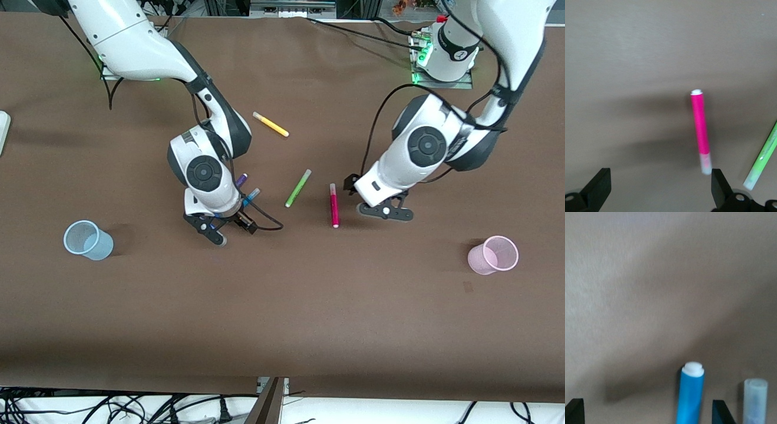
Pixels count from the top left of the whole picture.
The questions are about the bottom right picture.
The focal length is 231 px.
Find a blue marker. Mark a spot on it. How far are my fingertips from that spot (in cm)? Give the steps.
Where the fingertips would meet: at (650, 406), depth ≈ 16.4 cm
Blue marker: at (688, 414), depth ≈ 16.1 cm
Ahead = object depth - fingertip depth = 16.1 - 16.4 = -0.3 cm
Right of the fingertips ≈ 2.6 cm
Down from the fingertips ≈ 0.4 cm
Distance = sqrt(ahead^2 + right^2 + down^2) = sqrt((-0.3)^2 + 2.6^2 + 0.4^2) = 2.6 cm
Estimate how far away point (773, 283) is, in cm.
15.6
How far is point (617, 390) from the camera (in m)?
0.172
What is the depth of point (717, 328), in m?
0.162
